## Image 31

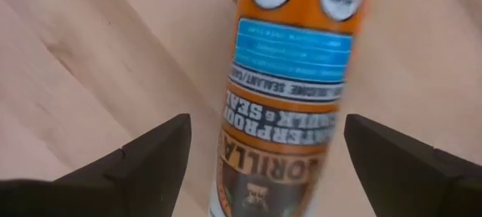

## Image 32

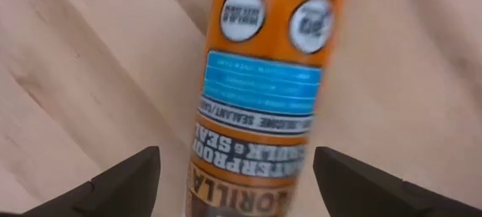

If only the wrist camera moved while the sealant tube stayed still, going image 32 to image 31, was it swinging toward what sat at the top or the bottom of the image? The bottom.
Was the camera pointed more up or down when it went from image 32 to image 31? Down.
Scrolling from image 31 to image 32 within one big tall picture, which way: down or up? Up.
